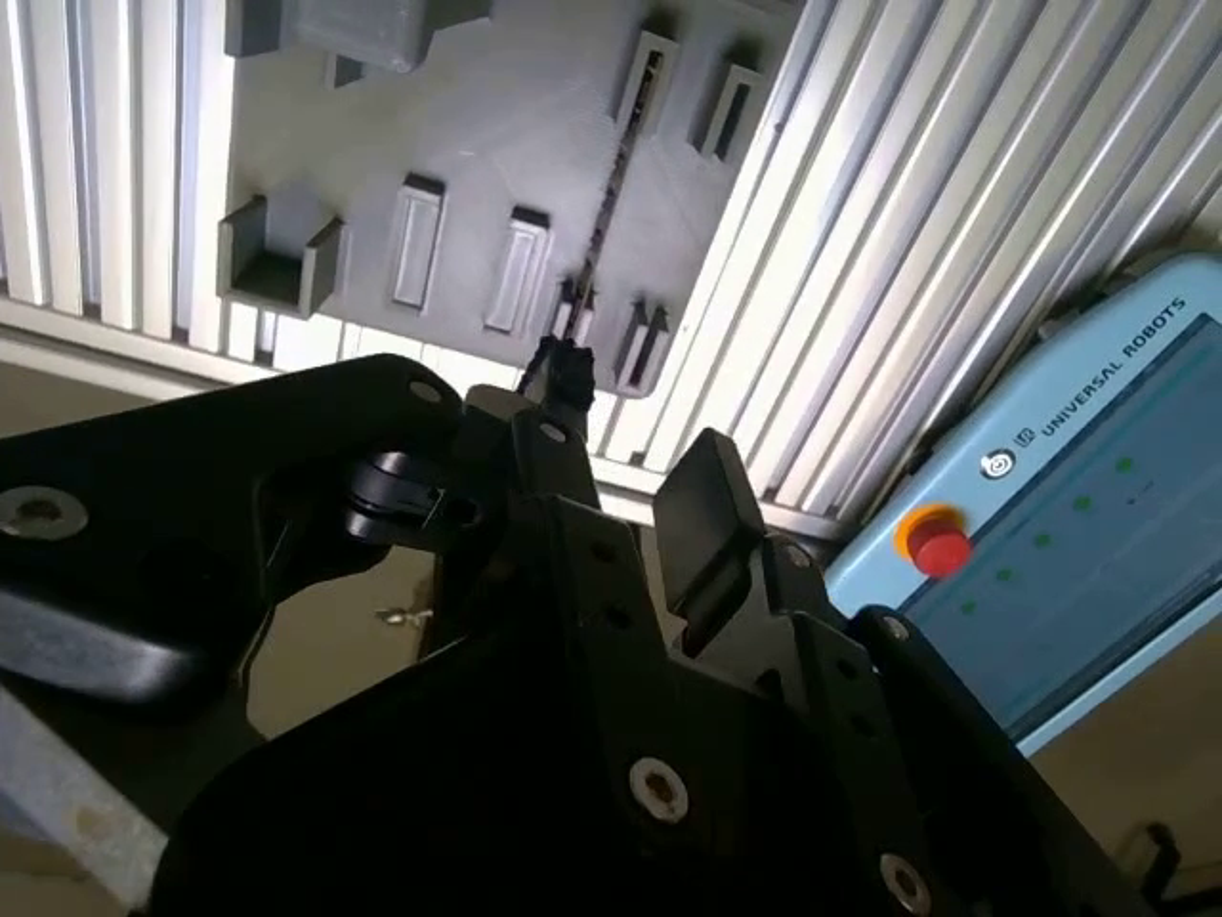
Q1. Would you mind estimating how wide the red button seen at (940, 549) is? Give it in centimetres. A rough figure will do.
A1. 3 centimetres.

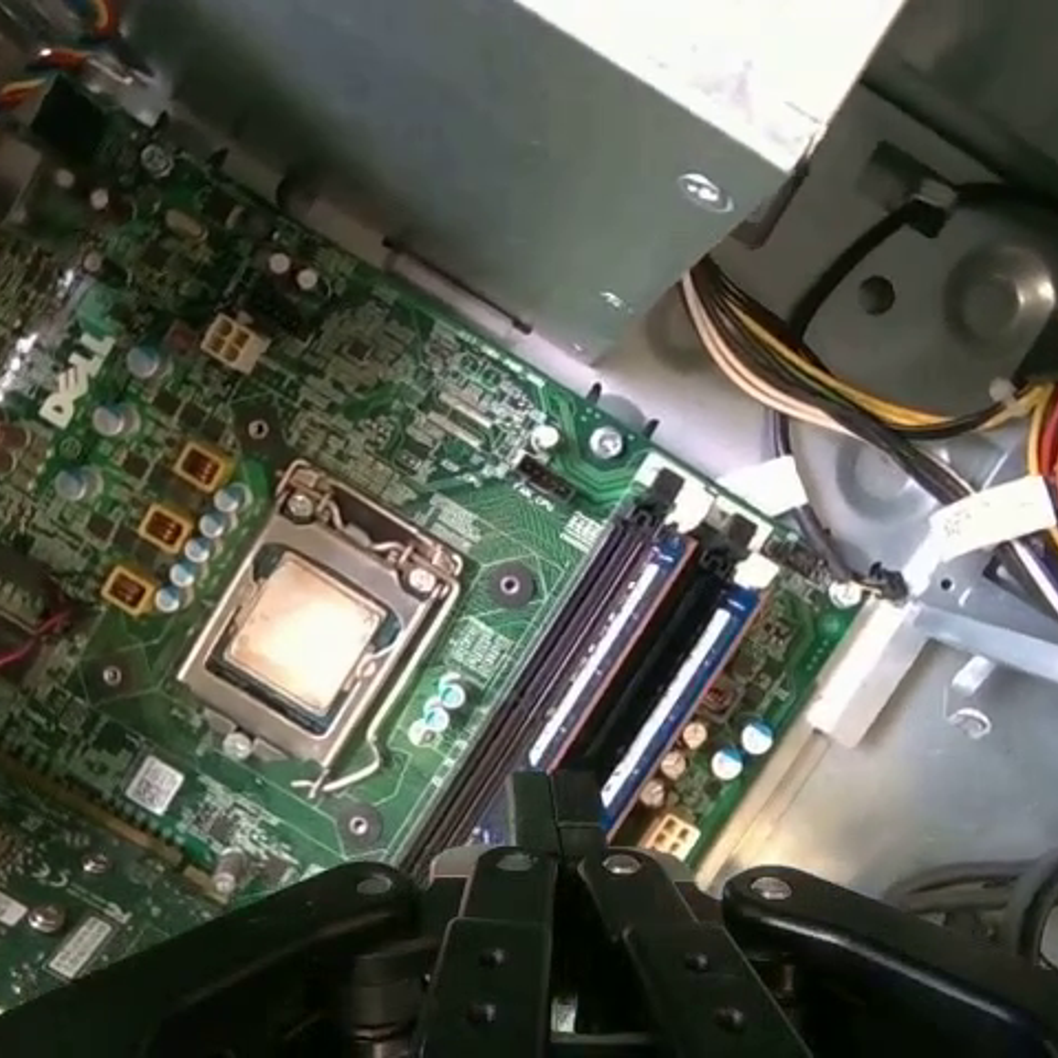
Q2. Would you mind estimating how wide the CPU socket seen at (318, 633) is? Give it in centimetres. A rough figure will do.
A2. 5 centimetres.

